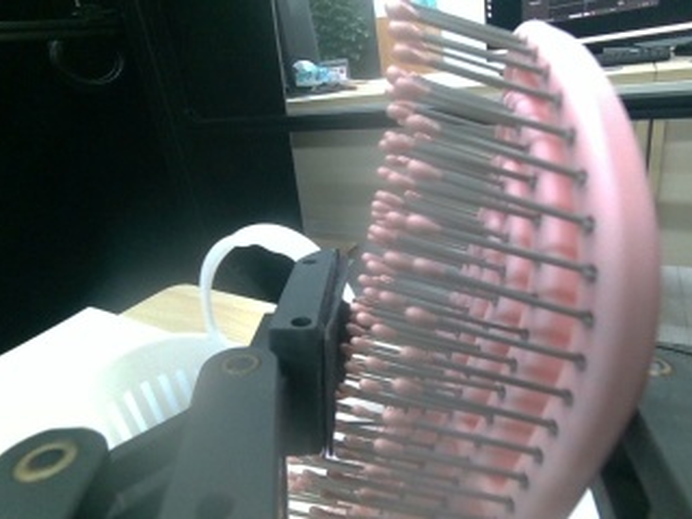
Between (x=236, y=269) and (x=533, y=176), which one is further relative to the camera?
(x=236, y=269)

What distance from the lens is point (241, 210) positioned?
137.7 centimetres

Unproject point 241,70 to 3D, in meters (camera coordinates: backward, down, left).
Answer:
(-1.190, -0.474, 0.261)

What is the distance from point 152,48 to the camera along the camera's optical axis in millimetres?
1241

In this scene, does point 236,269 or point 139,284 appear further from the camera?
point 139,284

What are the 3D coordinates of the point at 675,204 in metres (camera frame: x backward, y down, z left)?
(-1.103, -0.136, -0.811)

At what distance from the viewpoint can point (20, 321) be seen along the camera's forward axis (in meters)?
1.230

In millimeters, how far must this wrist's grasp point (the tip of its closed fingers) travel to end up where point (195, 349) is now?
134

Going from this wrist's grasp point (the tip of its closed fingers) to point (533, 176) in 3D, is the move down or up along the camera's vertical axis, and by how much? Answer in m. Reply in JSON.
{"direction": "up", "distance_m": 0.018}

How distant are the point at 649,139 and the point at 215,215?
1180mm

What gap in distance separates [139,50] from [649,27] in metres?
1.382

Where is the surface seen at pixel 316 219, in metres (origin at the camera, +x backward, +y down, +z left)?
(-1.692, -0.143, 0.102)

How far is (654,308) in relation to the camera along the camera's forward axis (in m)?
0.053

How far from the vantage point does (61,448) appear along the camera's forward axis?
0.190 ft

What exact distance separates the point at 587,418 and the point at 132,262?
156.5 centimetres

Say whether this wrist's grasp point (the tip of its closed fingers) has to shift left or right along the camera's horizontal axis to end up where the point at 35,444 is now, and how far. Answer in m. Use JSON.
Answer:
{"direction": "left", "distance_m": 0.053}

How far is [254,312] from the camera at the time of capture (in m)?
0.479

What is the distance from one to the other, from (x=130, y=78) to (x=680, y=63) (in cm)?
144.0

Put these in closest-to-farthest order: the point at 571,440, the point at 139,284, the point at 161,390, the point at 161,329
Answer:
1. the point at 571,440
2. the point at 161,390
3. the point at 161,329
4. the point at 139,284

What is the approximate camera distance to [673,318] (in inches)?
51.20

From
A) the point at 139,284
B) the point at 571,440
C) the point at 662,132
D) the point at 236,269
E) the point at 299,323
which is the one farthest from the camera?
the point at 139,284

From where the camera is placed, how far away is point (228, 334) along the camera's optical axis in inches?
17.58

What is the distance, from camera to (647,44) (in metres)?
1.253

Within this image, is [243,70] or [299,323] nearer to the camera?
[299,323]

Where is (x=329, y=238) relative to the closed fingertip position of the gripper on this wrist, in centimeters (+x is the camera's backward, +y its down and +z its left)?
(-159.3, -8.0, 7.2)

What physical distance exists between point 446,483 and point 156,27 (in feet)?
4.664

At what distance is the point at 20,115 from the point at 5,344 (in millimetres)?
567
